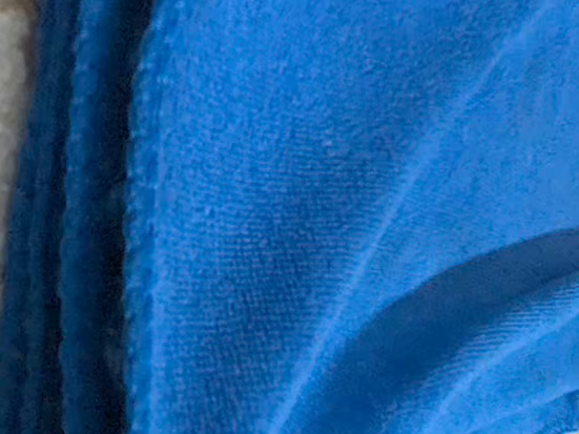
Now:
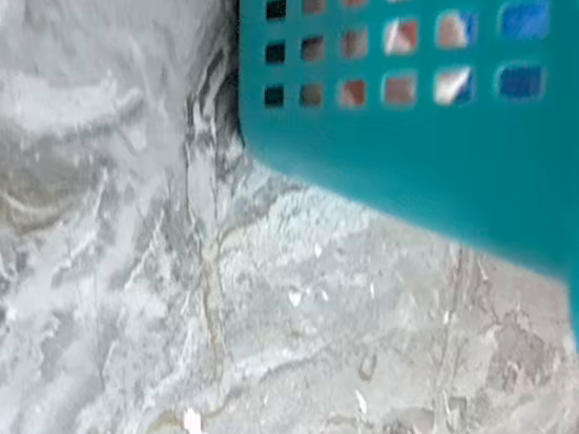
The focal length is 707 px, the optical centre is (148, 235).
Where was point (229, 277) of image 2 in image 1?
out of view
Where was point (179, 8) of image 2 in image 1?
out of view
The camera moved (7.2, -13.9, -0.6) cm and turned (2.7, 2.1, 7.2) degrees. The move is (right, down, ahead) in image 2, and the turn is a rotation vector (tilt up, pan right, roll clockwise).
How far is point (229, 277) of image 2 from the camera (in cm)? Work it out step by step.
In image 1: out of view, so can't triangulate
Depth by eye ~ 21.6 cm
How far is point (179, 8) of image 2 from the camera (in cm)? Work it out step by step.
In image 1: out of view, so can't triangulate
Depth by eye ~ 19.0 cm
